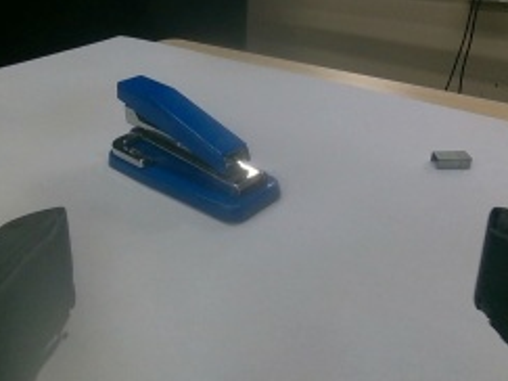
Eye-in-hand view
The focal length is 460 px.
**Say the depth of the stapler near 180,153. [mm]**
304

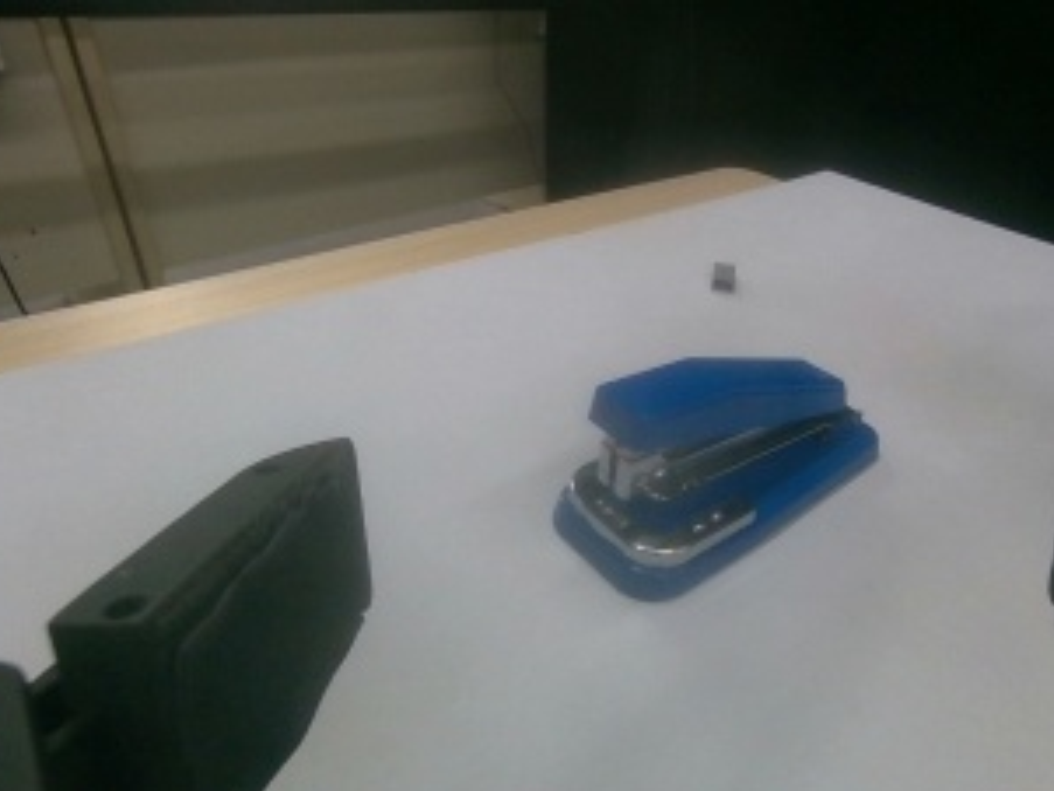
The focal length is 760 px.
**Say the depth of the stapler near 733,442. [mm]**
267

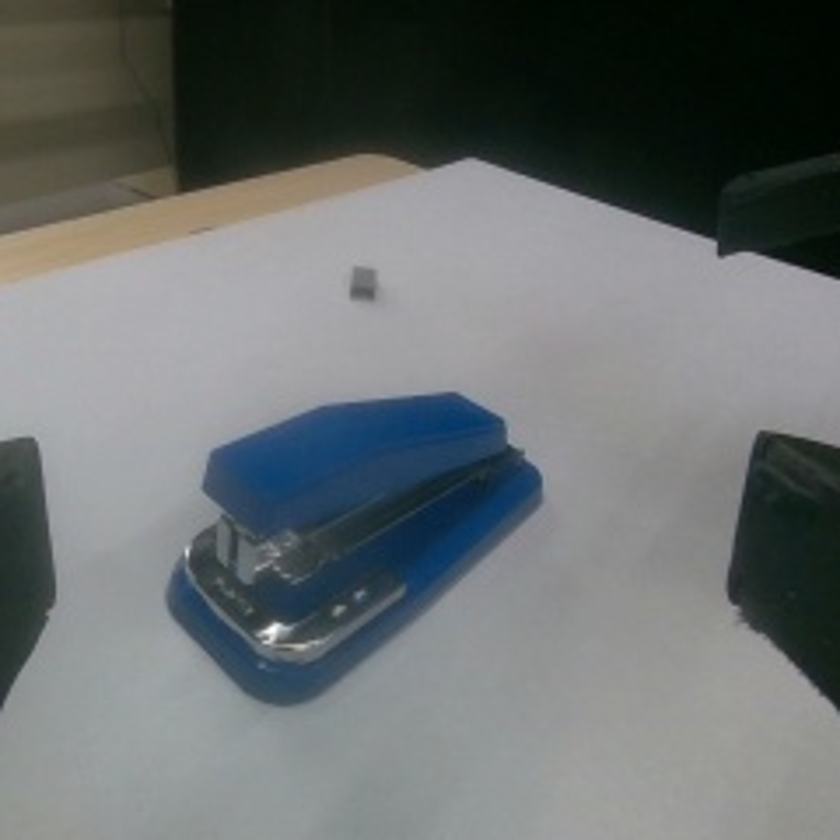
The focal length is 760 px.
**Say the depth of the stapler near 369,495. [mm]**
208

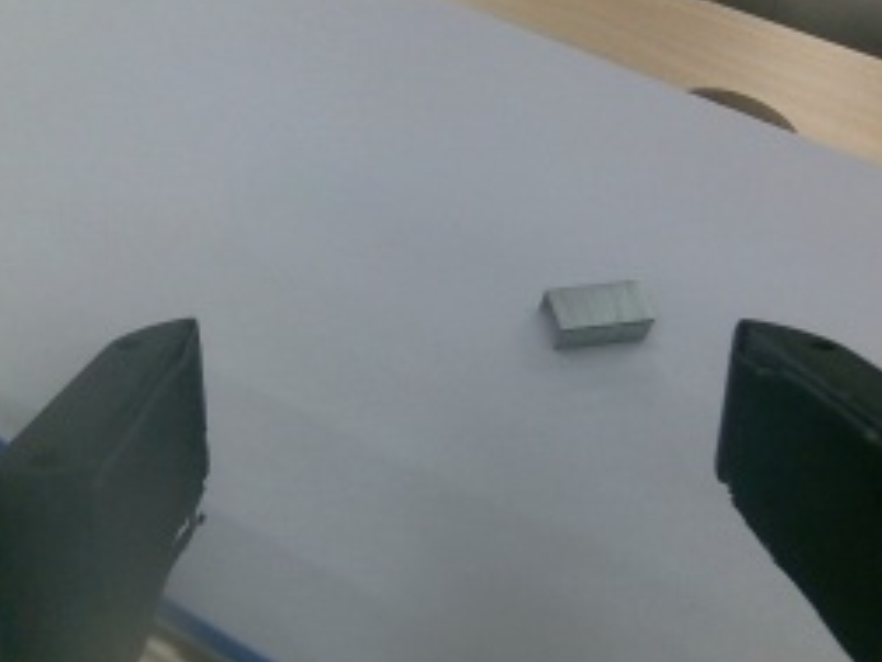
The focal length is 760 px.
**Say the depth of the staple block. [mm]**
180

